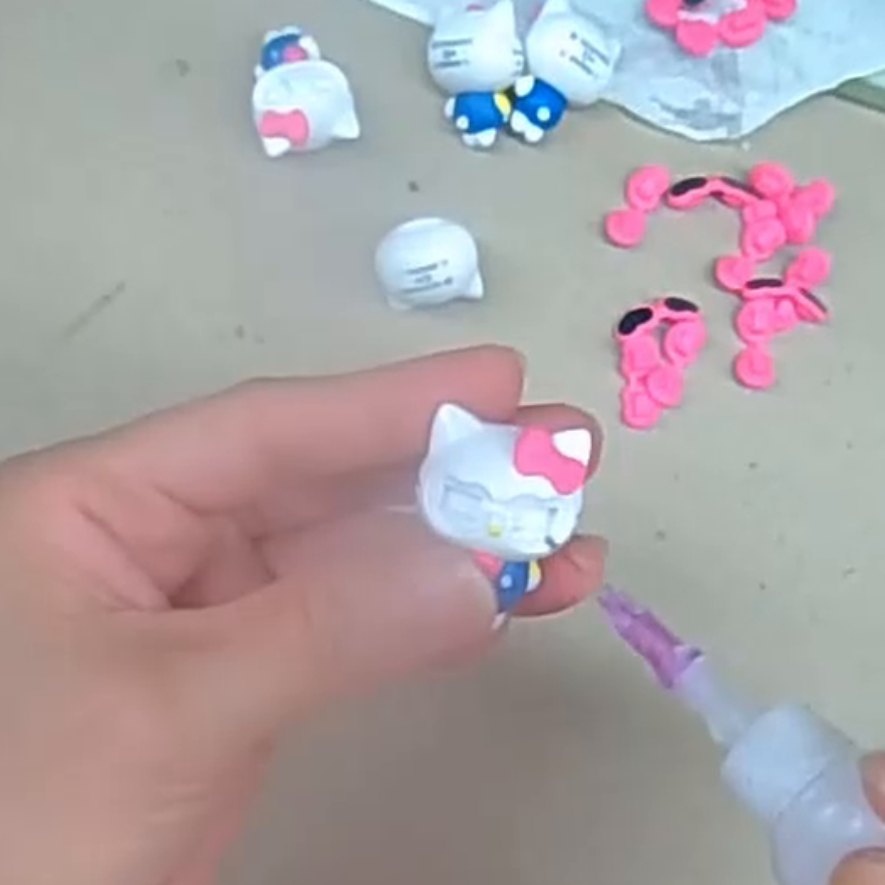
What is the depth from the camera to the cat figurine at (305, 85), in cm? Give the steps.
Edge pixels: (296, 27), (296, 154)
Actual size across the line of sight ≈ 3.3 cm
Size in pixels = 154 - 27 = 127 px
Focal length ≈ 1280 px
Distance from the camera = focal length * actual size / size in pixels = 1280 * 3.3 / 127 = 33.3 cm
